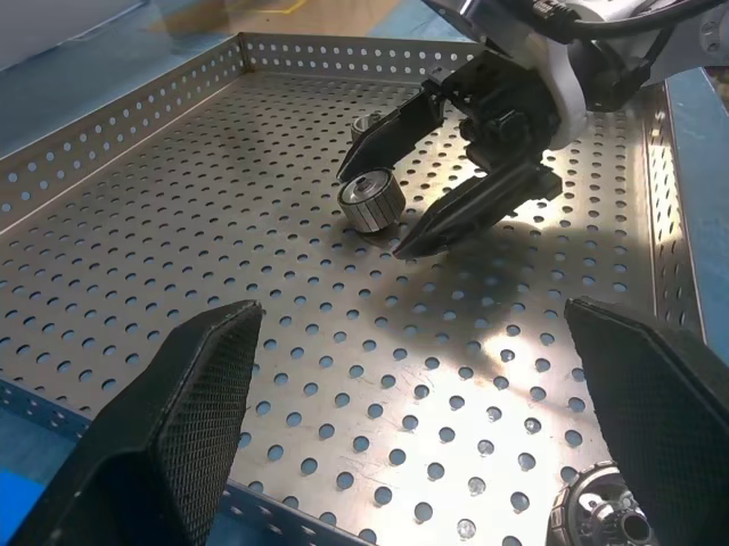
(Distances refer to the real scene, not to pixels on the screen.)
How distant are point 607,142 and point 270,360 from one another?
276 mm

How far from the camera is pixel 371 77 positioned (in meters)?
0.441

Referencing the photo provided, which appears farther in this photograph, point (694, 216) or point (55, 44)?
point (55, 44)

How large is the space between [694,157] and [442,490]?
26.6 cm

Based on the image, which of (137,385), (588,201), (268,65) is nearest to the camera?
(137,385)

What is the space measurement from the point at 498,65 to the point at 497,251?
0.094 m

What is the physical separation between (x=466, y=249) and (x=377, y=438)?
0.391ft

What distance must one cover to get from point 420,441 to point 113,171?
1.074 ft

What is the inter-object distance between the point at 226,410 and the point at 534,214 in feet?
0.747

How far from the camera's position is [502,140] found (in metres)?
0.221

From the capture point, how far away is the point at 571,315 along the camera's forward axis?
9.9 cm

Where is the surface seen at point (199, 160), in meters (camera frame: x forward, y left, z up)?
(0.354, 0.131, 0.094)

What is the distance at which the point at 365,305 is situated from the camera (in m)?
0.221

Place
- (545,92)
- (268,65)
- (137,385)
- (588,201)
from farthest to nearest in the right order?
1. (268,65)
2. (588,201)
3. (545,92)
4. (137,385)

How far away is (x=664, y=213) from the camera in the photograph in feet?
0.753

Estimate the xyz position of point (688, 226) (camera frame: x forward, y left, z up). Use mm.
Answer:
(199, -147, 23)

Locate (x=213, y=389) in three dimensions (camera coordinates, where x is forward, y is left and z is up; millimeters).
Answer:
(74, 25, -19)

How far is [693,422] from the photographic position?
6.2cm

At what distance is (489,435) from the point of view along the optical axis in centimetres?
16.6

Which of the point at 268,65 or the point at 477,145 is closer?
the point at 477,145

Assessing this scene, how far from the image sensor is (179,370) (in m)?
0.068

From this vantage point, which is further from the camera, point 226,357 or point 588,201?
point 588,201

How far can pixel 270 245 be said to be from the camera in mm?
265
